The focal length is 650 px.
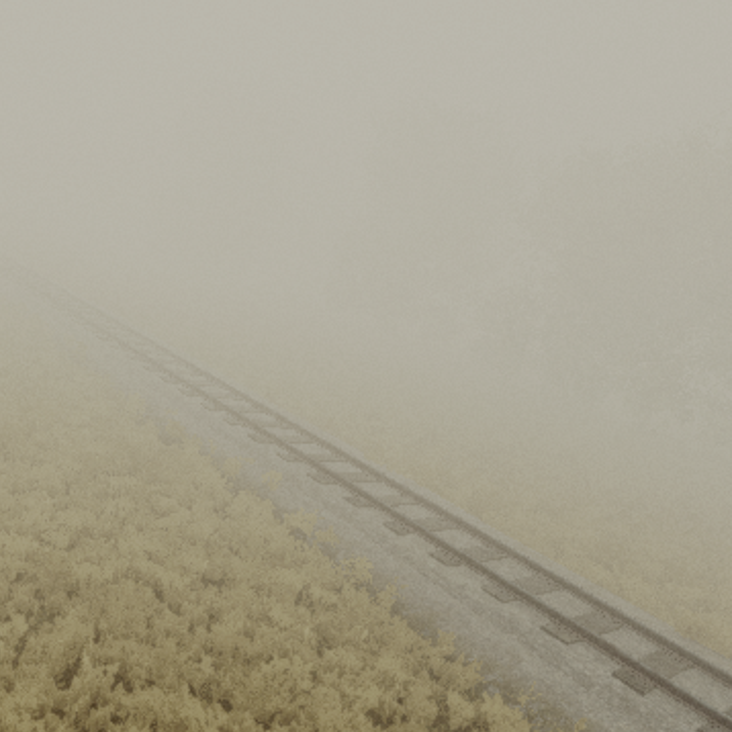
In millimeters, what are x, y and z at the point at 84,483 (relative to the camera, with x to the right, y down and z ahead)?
(-5316, 2191, 11523)

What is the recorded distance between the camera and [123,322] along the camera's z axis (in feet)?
93.8

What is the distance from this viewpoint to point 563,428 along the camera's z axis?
35.0 m

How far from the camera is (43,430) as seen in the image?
13834mm

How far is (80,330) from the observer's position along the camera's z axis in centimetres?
2349

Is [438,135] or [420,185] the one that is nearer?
[438,135]

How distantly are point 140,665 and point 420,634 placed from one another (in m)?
4.71

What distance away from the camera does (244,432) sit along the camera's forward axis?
1676 cm

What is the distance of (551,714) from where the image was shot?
8901mm

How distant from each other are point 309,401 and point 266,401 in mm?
2758

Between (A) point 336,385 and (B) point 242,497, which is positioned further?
(A) point 336,385

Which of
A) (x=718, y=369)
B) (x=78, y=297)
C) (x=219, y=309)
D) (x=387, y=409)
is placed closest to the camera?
(x=387, y=409)

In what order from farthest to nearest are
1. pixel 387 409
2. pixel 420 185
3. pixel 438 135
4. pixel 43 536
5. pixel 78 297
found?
pixel 420 185 > pixel 438 135 > pixel 78 297 > pixel 387 409 > pixel 43 536

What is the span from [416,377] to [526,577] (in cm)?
2564

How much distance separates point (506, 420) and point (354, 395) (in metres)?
7.98

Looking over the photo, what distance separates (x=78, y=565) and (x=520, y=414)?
29.3 m

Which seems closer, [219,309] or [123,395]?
[123,395]

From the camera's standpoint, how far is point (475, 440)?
24.9 m
